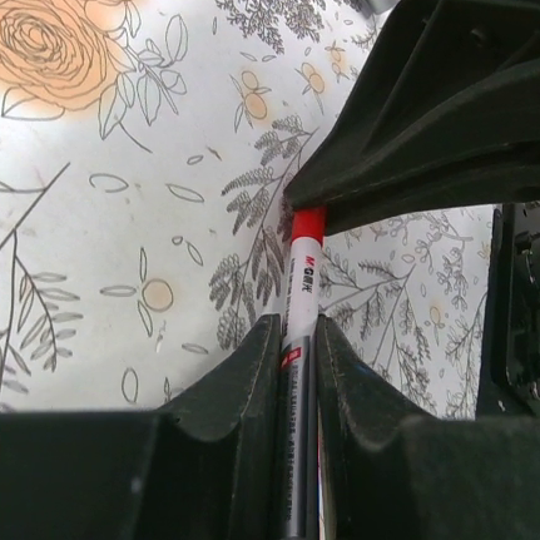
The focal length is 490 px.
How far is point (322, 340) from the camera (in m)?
0.12
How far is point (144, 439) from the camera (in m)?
0.03
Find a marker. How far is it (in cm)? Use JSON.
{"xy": [293, 525], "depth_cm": 8.9}
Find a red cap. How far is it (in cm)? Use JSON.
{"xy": [310, 221], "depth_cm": 16.9}
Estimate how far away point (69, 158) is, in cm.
12.8
